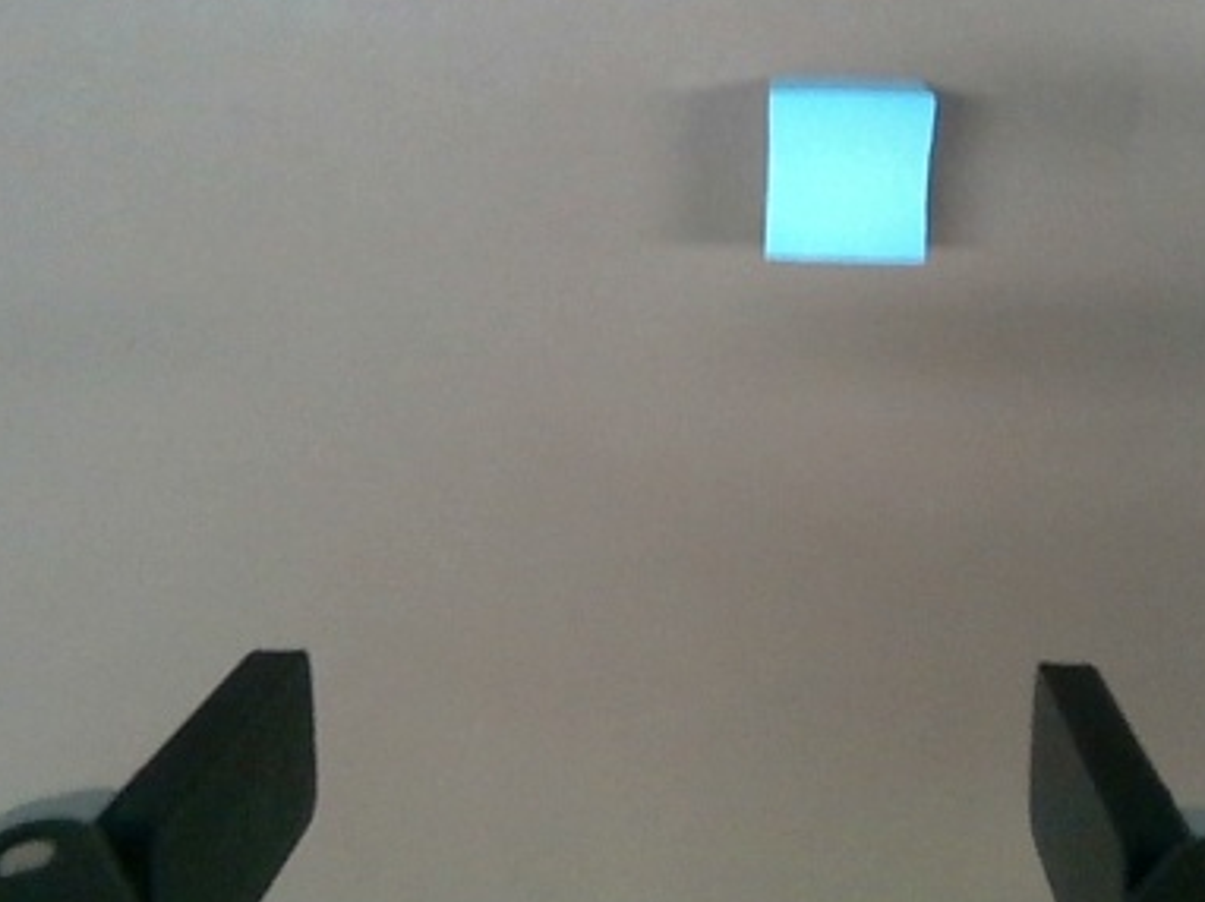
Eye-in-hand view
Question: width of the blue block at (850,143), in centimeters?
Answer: 5.8 centimeters

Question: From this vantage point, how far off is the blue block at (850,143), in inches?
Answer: 17.4 inches

